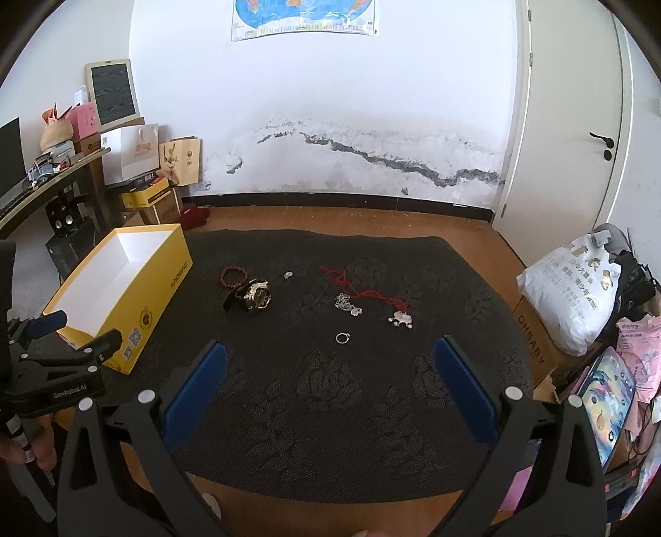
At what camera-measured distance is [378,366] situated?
35.0 cm

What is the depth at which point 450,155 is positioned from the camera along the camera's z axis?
1.481 meters

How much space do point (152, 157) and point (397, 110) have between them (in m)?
1.665

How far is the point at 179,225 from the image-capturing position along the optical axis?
45.3cm

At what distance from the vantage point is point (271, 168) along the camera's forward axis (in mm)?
1616

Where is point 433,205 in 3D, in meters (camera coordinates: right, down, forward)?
(0.745, -0.473, 1.712)

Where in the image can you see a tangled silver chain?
[346,305]

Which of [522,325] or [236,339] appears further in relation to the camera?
[522,325]

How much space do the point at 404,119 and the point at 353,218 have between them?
754 mm

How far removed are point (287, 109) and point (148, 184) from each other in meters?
0.996

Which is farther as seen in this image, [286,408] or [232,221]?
[232,221]

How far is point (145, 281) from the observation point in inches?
13.88

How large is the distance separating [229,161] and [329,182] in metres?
0.739

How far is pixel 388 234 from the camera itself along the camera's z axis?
1507 millimetres

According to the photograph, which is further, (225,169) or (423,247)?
(225,169)

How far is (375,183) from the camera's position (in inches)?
65.33

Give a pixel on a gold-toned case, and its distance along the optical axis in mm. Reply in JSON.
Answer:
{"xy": [253, 298], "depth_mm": 404}

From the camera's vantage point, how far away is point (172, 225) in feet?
1.496

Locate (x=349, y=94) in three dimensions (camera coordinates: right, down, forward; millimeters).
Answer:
(108, -1089, 1291)
